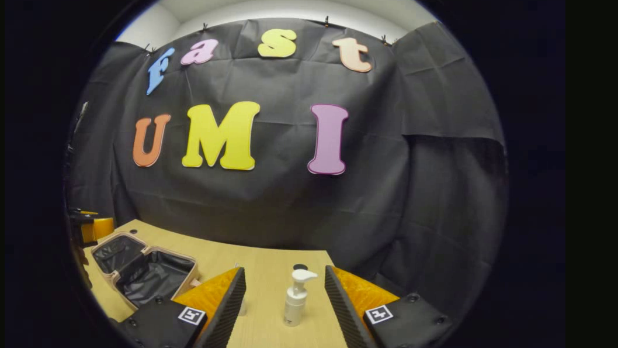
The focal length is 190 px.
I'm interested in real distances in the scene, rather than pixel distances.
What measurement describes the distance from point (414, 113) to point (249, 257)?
1.080 metres

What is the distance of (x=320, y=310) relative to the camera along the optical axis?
0.418 meters

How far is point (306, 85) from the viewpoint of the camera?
78.0cm

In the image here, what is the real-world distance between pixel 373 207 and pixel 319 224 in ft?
0.880

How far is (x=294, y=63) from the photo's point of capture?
0.765 meters

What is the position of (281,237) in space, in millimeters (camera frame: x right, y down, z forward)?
(-121, 323, 815)

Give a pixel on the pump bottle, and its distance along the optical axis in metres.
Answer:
(295,298), 0.324 metres

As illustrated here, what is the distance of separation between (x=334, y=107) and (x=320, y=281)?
0.785 metres

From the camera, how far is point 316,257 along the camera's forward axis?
2.506ft

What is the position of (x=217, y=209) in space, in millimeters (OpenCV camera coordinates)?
(-407, 172, 775)

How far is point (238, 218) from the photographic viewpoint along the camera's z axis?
78.8 centimetres

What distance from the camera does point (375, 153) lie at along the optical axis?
84.8 cm

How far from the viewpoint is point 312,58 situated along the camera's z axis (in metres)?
0.772

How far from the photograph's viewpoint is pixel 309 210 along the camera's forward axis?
0.817m

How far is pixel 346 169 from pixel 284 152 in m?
0.278
